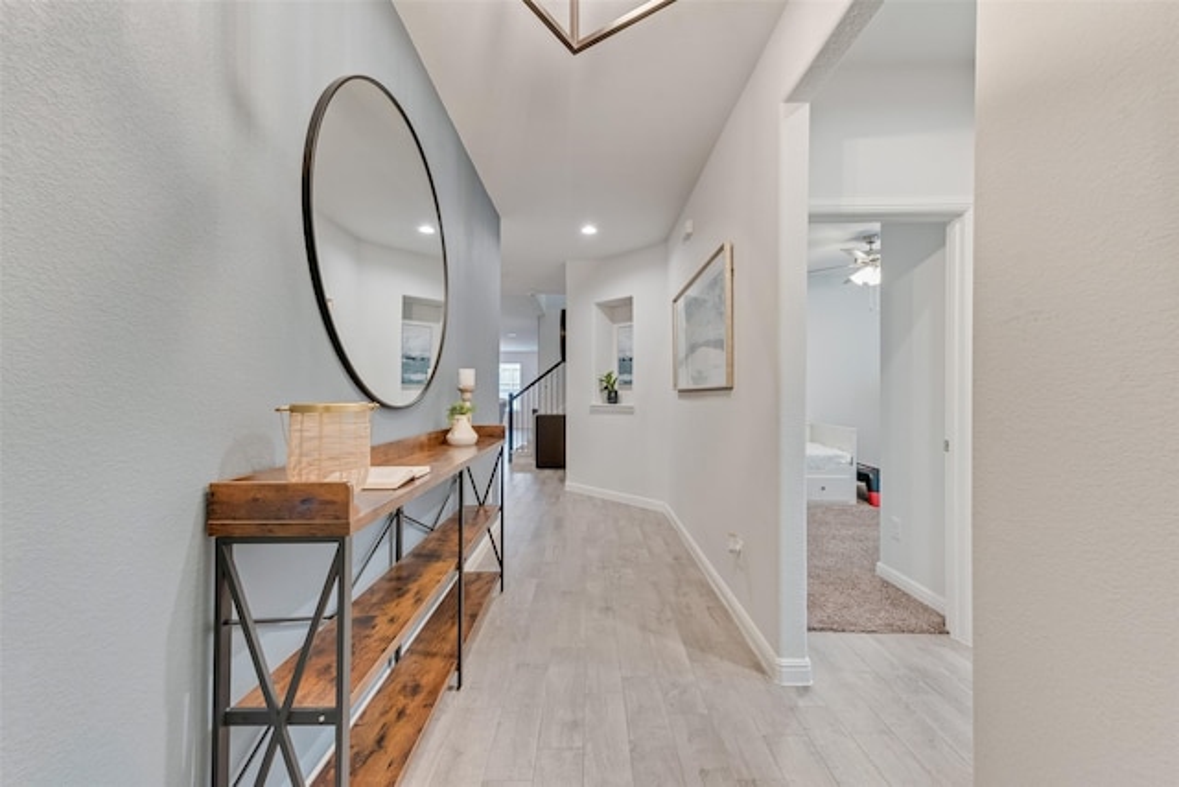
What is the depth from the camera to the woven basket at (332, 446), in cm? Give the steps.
Edges: (276, 410), (375, 410)
True span parallel to the image plane ≈ 20.1 cm
Span in the image = 375 - 276 = 99 px
Focal length ≈ 470 px
Depth = focal length × true span / span in the image = 470 × 20.1 / 99 = 95.4 cm
